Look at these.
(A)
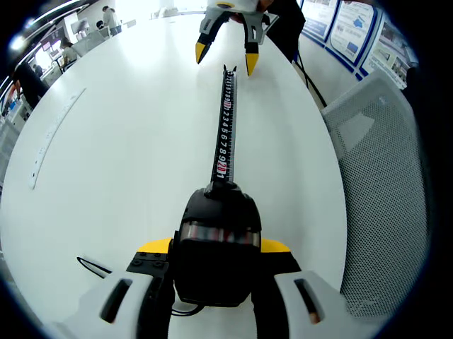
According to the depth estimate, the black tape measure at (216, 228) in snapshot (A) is 62 mm from the camera.
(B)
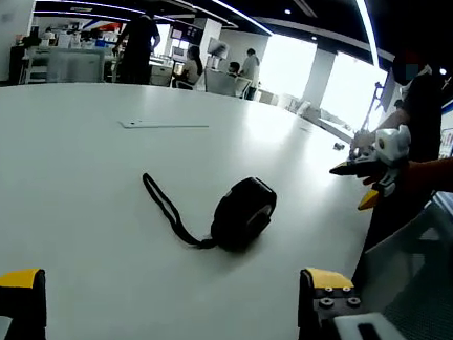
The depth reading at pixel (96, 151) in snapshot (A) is 159 mm.
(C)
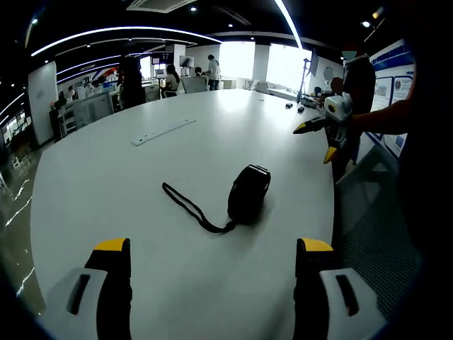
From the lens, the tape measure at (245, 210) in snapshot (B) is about 258 mm away.
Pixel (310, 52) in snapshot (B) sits 5099 mm from the camera.
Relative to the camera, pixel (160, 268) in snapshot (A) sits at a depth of 63 mm.
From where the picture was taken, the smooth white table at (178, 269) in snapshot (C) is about 171 mm away.
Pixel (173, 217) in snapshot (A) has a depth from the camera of 139 mm.
